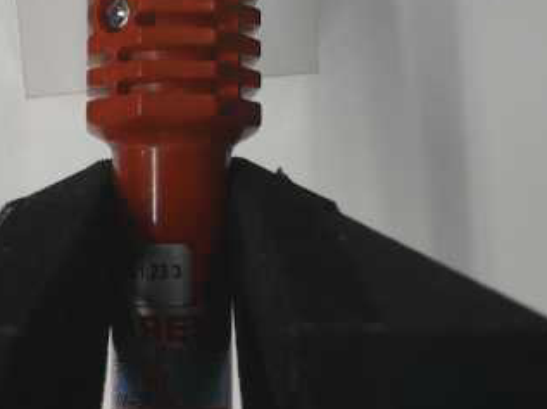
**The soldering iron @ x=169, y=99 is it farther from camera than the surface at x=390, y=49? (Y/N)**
N.

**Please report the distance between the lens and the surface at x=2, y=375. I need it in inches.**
2.9 inches.

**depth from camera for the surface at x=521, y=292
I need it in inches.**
9.4 inches.

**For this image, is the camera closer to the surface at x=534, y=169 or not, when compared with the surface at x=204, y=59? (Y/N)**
N.

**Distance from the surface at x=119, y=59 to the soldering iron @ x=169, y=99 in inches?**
0.4 inches.

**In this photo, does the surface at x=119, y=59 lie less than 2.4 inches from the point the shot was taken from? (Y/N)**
N.

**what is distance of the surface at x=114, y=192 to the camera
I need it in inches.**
5.9 inches.

